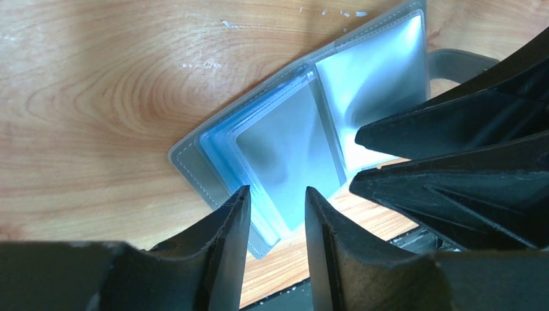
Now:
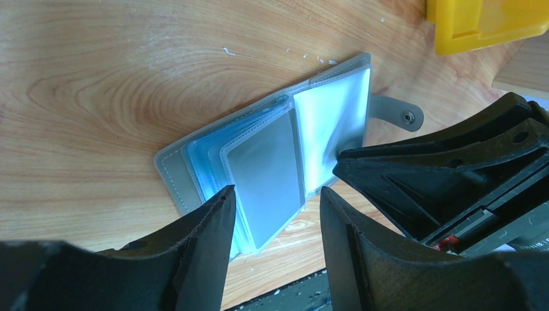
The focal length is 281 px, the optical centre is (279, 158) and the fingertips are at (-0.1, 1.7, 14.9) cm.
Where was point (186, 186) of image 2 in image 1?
[208, 179]
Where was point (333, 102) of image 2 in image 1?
[372, 63]
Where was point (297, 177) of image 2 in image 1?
[334, 153]
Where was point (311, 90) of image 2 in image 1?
[338, 53]
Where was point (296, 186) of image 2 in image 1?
[334, 163]
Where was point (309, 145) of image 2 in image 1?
[343, 117]
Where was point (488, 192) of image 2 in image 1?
out of view
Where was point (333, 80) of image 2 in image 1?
[369, 37]
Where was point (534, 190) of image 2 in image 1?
out of view
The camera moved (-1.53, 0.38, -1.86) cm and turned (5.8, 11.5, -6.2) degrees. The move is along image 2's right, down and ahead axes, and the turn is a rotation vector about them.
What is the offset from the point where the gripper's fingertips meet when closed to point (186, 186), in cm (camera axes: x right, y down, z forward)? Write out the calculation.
In image 1: (208, 179)
Lens distortion: small
Without the rotation = (208, 179) rotated by (-5.8, -11.5, 6.2) degrees = (139, 199)
Parallax in x = 139 - 186 = -47 px
Pixels from centre = 139 - 279 = -140 px
Depth = (focal length * move right - pixels from centre * move ahead) / parallax = (281 * (-1.53) - (-140) * (-1.86)) / (-47) = (-429.93 - 260.4) / (-47) = -690.33 / (-47) = 14.7 cm
Right of the camera = (x - centre x) * depth / focal length = (186 - 279) * 14.7 / 281 = -4.9 cm
Down from the camera = (y - centre y) * depth / focal length = (186 - 158) * 14.7 / 281 = 1.5 cm
From the fingertips = (right, down, depth) - fingertips = (-4.9, 1.5, 14.7) - (-0.1, 1.7, 14.9) = (-4.8, -0.2, -0.2) cm
Between the fingers? maybe
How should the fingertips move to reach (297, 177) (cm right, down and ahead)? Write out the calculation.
In image 1: (334, 153)
Lens distortion: small
Without the rotation = (334, 153) rotated by (-5.8, -11.5, 6.2) degrees = (276, 184)
Parallax in x = 276 - 297 = -21 px
Pixels from centre = 276 - 279 = -3 px
Depth = (focal length * move right - pixels from centre * move ahead) / parallax = (281 * (-1.53) - (-3) * (-1.86)) / (-21) = (-429.93 - 5.58) / (-21) = -435.51 / (-21) = 20.7 cm
Right of the camera = (x - centre x) * depth / focal length = (297 - 279) * 20.7 / 281 = 1.3 cm
Down from the camera = (y - centre y) * depth / focal length = (177 - 158) * 20.7 / 281 = 1.4 cm
From the fingertips = (right, down, depth) - fingertips = (1.3, 1.4, 20.7) - (-0.1, 1.7, 14.9) = (1.4, -0.3, 5.8) cm
Between the fingers? no
